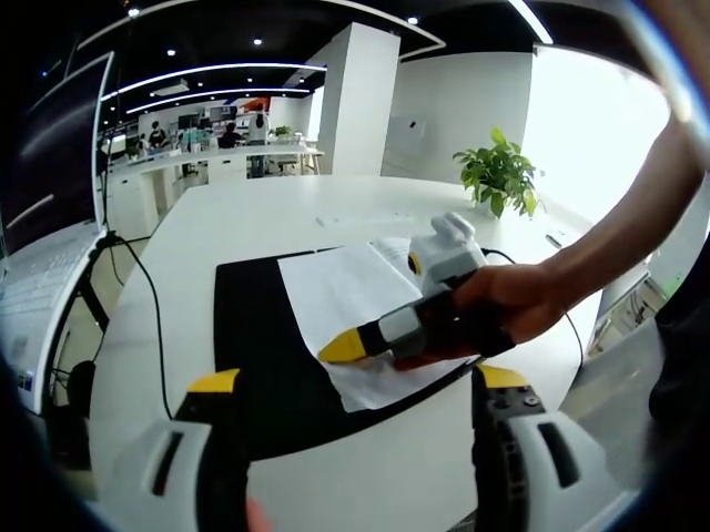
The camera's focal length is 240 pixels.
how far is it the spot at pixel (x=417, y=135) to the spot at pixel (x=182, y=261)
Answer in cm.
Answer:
339.1
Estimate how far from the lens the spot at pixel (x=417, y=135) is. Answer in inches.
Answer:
114.9
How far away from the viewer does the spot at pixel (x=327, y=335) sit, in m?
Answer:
0.269
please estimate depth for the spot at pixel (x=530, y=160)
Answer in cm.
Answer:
180.5
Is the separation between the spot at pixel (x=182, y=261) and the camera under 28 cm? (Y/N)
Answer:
N
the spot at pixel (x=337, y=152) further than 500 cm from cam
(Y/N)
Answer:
N
